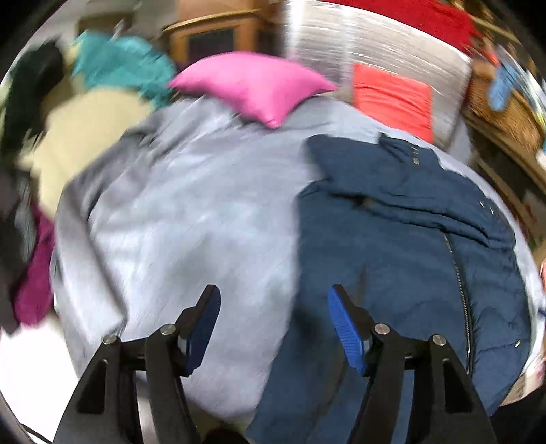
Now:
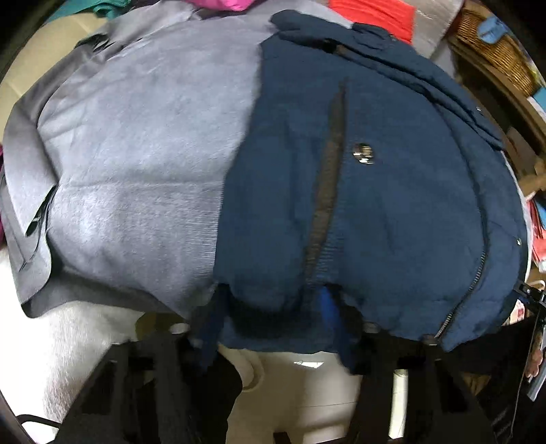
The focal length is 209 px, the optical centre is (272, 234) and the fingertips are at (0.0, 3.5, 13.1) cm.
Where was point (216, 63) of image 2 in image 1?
[260, 224]
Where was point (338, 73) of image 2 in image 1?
[362, 248]
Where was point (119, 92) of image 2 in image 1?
[174, 237]
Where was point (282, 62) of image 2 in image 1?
[318, 235]
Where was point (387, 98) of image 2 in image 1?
[402, 262]
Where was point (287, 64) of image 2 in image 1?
[322, 240]
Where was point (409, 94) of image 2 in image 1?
[423, 242]
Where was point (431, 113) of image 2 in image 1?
[440, 254]
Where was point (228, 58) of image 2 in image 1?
[270, 216]
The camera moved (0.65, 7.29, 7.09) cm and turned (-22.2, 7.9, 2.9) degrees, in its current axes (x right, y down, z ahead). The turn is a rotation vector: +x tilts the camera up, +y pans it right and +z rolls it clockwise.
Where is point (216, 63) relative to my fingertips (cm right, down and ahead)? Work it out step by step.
Same point in image 1: (260, 224)
Lens distortion: too large to triangulate
Estimated depth ≈ 15.6 cm
Right of the camera ≈ -5.8 cm
Down from the camera ≈ -17.5 cm
From the fingertips = (right, down, depth) - fingertips = (-5.8, -17.5, 15.6) - (0.0, 3.5, 13.1) = (-5.8, -21.0, 2.5) cm
Is that point where the fingertips would close? no
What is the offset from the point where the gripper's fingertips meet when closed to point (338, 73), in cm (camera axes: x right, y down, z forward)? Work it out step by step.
Same point in image 1: (362, 248)
Lens distortion: too large to triangulate
Estimated depth ≈ 13.8 cm
Right of the camera ≈ 5.8 cm
Down from the camera ≈ -14.2 cm
From the fingertips = (right, down, depth) - fingertips = (5.8, -14.2, 13.8) - (0.0, 3.5, 13.1) = (5.8, -17.7, 0.7) cm
Is that point where the fingertips would close? no
